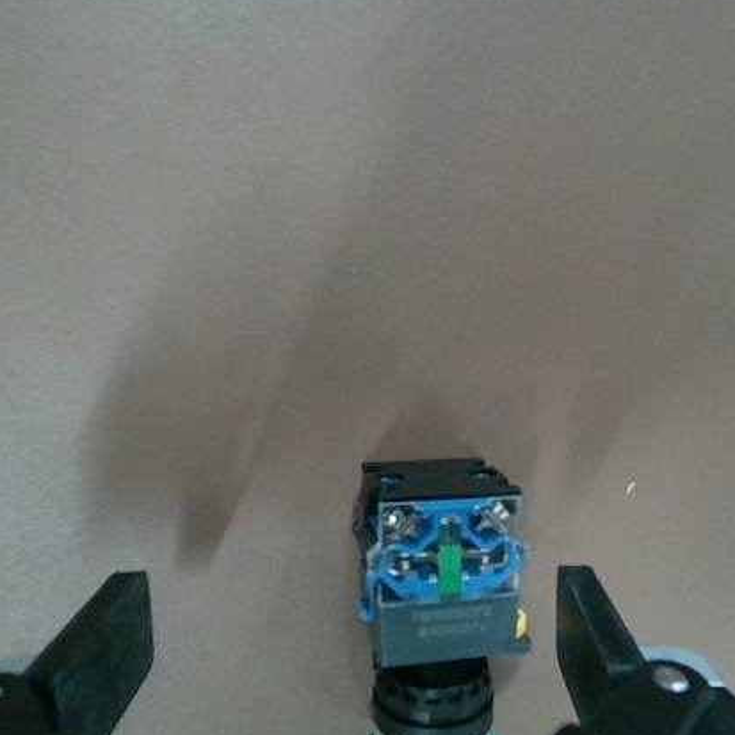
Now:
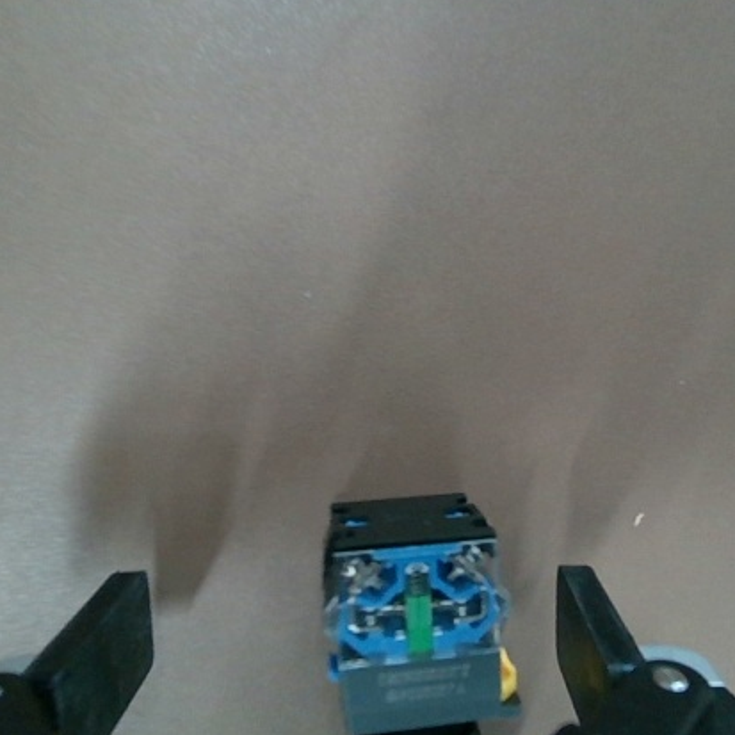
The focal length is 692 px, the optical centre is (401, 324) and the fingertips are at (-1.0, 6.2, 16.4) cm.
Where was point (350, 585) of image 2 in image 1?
[390, 533]
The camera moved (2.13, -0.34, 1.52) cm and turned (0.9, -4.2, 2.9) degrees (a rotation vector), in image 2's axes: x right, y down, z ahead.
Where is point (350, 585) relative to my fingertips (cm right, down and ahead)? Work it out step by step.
Match in image 1: (390, 533)
Lens distortion: small
Corrected for the turn = (390, 533) rotated by (-0.9, 4.2, -2.9) degrees = (452, 544)
Shift in x = 452 - 350 = 102 px
Pixels from centre = 452 - 401 = 51 px
Depth = (focal length * move right - pixels from centre * move ahead) / shift = (692 * 2.13 - 51 * 1.52) / 102 = (1473.96 - 77.52) / 102 = 1396.44 / 102 = 13.7 cm
Right of the camera = (x - centre x) * depth / focal length = (350 - 401) * 13.7 / 692 = -1.0 cm
Down from the camera = (y - centre y) * depth / focal length = (585 - 324) * 13.7 / 692 = 5.2 cm
Offset = (right, down, depth) - fingertips = (-1.0, 5.2, 13.7) - (-1.0, 6.2, 16.4) = (0.0, -1.0, -2.7) cm
Would the fingertips close on that exact spot? maybe
